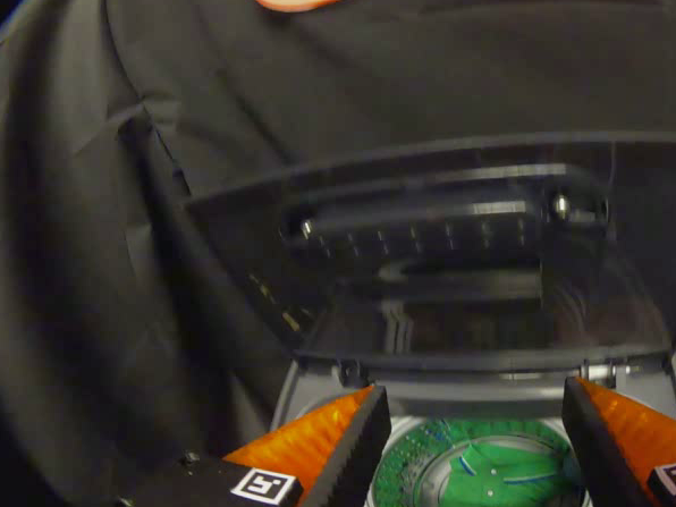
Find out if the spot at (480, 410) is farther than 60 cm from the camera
no
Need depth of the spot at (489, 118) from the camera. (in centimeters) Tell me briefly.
Roughly 46.2 cm.
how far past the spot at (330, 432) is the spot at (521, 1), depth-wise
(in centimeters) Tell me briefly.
19.6 cm more distance.
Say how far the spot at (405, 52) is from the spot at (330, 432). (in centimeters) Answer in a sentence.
It comes to 52.0 cm.
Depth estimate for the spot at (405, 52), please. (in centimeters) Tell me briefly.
About 44.3 cm from the camera.
